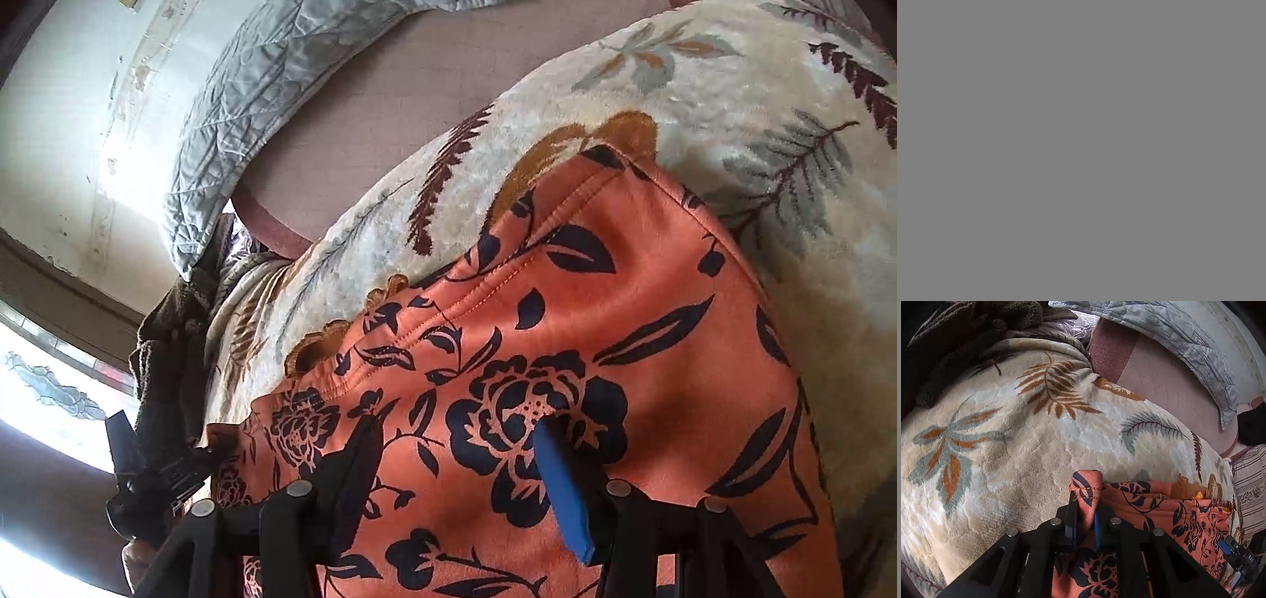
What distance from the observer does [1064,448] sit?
0.17m

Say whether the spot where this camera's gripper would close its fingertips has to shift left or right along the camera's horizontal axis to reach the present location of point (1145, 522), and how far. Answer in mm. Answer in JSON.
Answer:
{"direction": "right", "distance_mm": 67}

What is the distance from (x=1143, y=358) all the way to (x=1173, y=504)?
32.2 cm

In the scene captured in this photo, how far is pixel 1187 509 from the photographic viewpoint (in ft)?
0.51

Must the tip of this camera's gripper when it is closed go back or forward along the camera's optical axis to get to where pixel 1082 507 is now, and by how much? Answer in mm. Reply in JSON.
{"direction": "back", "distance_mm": 29}

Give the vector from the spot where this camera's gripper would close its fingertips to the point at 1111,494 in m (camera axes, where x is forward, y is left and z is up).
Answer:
(0.007, -0.029, -0.002)

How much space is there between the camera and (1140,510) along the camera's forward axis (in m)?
0.14

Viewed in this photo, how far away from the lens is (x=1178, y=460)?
239 millimetres

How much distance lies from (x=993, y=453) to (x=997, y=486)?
1.39 inches

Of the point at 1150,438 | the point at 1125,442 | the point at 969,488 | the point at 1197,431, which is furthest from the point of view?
the point at 1197,431

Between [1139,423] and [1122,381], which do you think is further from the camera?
[1122,381]

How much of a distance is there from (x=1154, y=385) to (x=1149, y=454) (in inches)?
8.73

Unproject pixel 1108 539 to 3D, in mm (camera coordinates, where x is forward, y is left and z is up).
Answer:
(68, -14, -46)

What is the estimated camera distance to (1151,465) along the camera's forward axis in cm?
20.4

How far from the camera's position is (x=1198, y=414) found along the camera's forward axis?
32.2 centimetres

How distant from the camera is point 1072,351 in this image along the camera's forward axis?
0.813ft

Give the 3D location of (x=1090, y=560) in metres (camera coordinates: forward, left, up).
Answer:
(0.091, -0.006, -0.083)

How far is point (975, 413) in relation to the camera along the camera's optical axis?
13.4 cm

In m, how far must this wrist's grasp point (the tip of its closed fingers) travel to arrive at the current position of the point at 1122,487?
0.05

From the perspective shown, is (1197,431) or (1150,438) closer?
(1150,438)

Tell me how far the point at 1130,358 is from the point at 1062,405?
0.23 meters

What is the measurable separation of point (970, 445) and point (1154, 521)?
0.22 meters

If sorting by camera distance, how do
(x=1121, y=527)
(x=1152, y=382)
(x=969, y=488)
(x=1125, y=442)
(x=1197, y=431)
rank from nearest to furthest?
(x=1121, y=527) < (x=969, y=488) < (x=1125, y=442) < (x=1152, y=382) < (x=1197, y=431)

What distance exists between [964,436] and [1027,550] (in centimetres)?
14.4

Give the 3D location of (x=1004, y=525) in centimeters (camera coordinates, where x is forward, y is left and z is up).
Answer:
(9.9, 6.9, -5.9)

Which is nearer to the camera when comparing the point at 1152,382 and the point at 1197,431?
the point at 1152,382

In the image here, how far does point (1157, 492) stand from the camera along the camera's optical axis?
171 millimetres
